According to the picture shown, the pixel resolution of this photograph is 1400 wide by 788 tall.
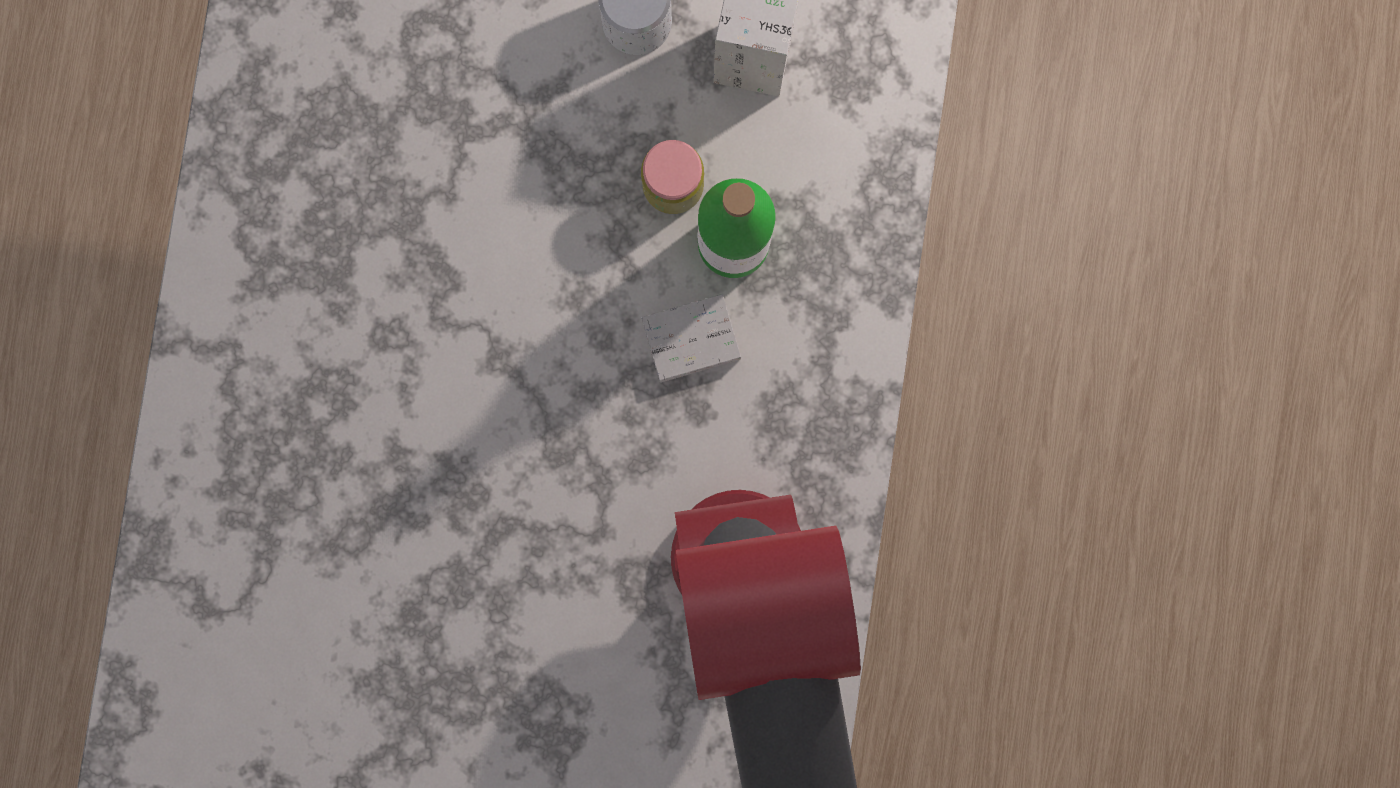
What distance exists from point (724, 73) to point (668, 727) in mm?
682

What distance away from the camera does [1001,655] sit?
334.1 centimetres

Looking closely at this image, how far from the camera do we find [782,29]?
7.597 feet

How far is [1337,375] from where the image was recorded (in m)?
3.371

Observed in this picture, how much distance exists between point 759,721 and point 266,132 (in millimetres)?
1101

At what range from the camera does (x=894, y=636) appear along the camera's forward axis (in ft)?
10.968

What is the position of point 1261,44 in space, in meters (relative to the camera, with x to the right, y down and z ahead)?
(0.806, -0.502, 3.405)

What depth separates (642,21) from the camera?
7.918ft

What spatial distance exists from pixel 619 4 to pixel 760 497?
1.724 feet

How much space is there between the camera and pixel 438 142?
2.515m

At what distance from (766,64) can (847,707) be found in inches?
26.37

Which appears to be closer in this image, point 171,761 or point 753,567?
point 753,567

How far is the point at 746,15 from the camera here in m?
2.316

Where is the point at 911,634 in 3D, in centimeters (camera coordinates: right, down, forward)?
(29.8, 33.9, 334.3)

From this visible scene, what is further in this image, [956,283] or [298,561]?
[956,283]

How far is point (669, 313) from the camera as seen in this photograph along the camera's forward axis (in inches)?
97.45

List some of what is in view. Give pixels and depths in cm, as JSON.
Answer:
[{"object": "box", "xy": [754, 44], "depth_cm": 231.4}, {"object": "jar", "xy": [672, 177], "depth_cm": 241.2}]

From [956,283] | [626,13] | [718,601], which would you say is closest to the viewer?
[718,601]
